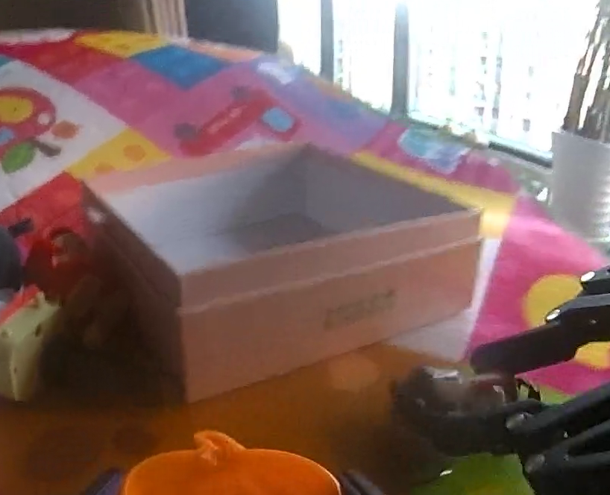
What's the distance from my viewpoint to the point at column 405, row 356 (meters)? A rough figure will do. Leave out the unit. 0.31
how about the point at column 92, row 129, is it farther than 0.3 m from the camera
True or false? True.
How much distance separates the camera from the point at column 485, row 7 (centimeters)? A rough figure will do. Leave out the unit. 259
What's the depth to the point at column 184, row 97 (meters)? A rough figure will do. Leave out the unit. 0.63
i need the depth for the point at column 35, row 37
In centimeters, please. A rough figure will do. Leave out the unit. 67
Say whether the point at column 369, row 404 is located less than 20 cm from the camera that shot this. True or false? False.
